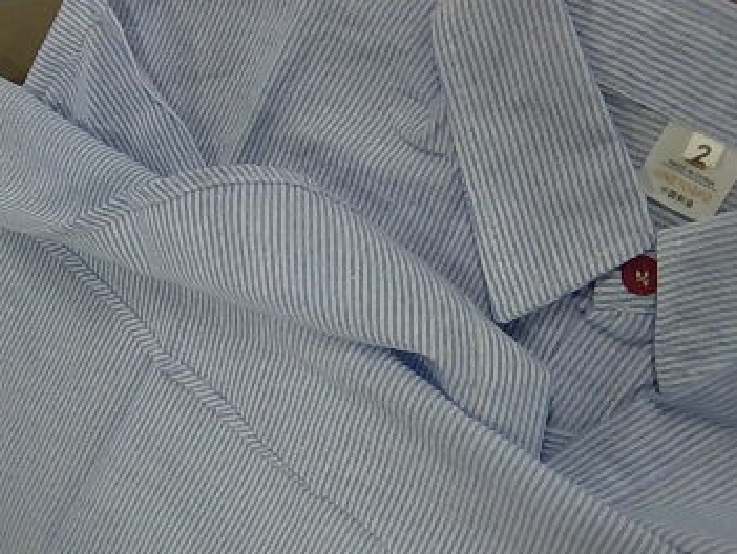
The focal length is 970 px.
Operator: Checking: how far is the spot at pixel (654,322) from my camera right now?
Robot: 315 mm
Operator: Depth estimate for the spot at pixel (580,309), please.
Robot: 323 mm
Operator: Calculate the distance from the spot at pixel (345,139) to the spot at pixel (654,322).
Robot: 117 mm
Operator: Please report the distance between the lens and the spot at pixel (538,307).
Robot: 323 mm
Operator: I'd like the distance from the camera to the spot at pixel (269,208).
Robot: 324 mm
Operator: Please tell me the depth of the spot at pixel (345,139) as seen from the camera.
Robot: 338 mm
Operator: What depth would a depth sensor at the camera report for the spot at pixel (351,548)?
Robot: 355 mm
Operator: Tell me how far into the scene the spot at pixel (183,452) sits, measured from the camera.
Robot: 375 mm
